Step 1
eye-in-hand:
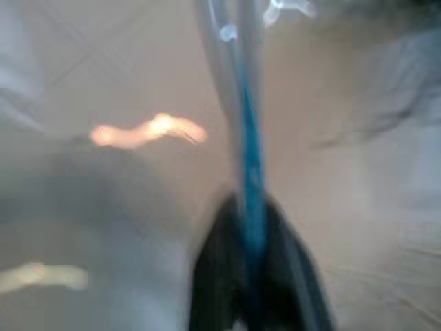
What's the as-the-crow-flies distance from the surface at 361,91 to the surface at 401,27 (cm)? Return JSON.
{"estimate_cm": 23.3}
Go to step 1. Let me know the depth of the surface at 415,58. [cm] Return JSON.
{"estimate_cm": 86.9}
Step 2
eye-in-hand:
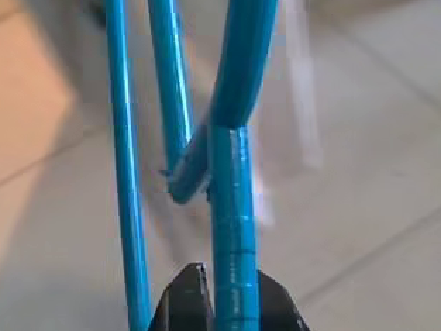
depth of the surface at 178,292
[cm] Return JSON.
{"estimate_cm": 8.6}
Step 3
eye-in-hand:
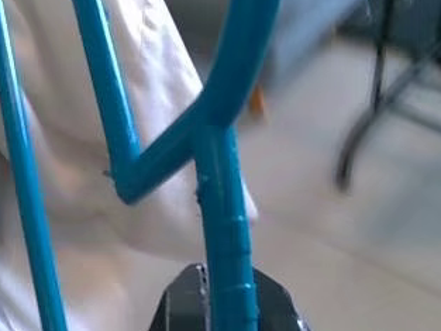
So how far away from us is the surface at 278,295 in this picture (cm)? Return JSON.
{"estimate_cm": 8.1}
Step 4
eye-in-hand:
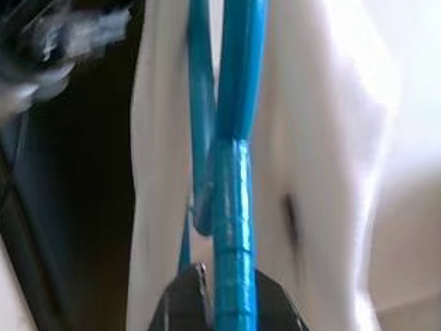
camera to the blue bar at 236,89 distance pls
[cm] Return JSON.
{"estimate_cm": 8.7}
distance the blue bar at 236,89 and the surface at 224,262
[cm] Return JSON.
{"estimate_cm": 2.6}
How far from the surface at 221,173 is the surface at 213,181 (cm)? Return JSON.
{"estimate_cm": 0.2}
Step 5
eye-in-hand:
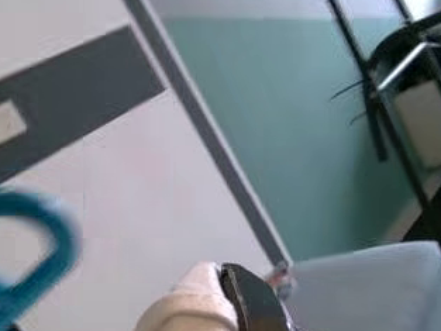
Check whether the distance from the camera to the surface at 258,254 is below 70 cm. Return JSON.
{"estimate": false}
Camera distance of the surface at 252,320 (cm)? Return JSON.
{"estimate_cm": 8.2}
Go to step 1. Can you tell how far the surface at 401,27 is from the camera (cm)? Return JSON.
{"estimate_cm": 85.8}
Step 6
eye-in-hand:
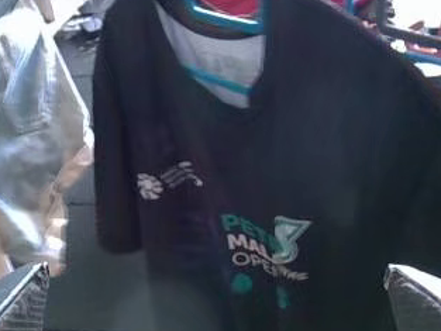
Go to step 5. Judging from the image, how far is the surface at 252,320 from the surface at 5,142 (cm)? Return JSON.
{"estimate_cm": 122.2}
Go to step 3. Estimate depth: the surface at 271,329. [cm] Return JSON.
{"estimate_cm": 7.4}
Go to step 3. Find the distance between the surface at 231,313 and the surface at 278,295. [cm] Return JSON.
{"estimate_cm": 1.2}
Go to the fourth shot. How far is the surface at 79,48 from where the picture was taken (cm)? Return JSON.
{"estimate_cm": 33.7}
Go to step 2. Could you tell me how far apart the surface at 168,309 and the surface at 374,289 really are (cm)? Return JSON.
{"estimate_cm": 91.0}
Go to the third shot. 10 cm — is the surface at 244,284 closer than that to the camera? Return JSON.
{"estimate": true}
